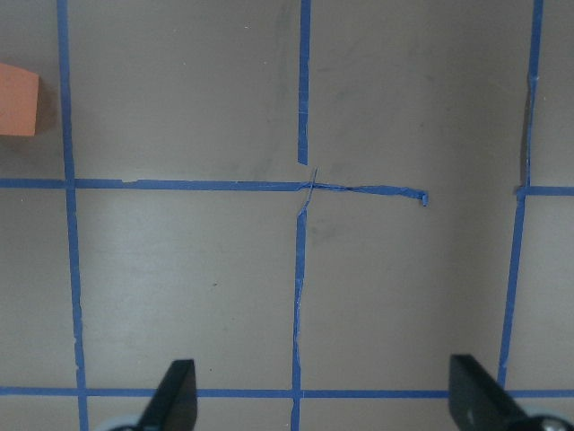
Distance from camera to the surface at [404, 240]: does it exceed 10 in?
Yep
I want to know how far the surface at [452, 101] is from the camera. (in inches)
16.9 in
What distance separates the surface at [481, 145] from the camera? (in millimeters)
437 mm
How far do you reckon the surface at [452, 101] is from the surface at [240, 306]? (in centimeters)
31.2 cm
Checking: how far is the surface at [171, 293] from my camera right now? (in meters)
0.457 m
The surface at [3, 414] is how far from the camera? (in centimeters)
47.8 cm
